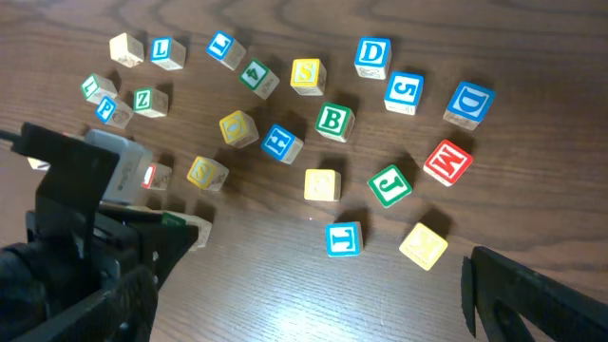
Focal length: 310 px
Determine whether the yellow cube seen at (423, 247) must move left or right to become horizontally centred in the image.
left

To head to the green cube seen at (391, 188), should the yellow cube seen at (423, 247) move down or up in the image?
up

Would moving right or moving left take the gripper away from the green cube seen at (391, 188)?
left

